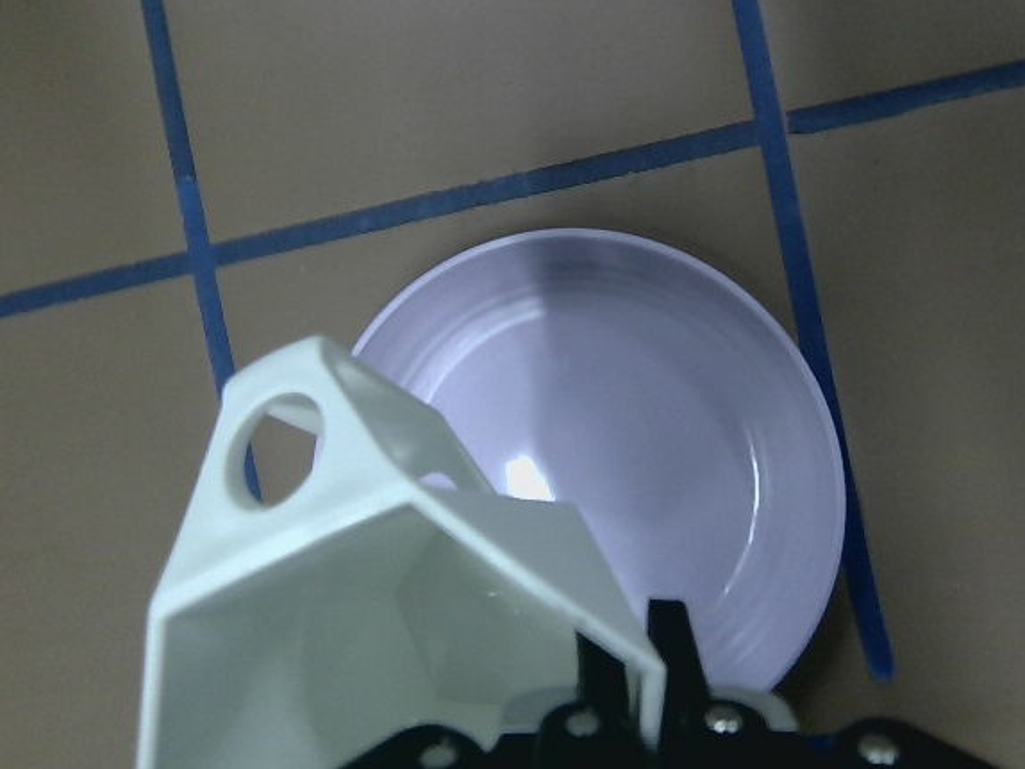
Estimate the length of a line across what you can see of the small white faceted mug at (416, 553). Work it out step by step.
Real size ≈ 7.9 cm
Endpoints: (172, 553), (599, 553)
Size in the image = 599 - 172 = 427 px
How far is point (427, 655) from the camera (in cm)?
18.5
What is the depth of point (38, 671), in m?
0.362
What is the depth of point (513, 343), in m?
0.325
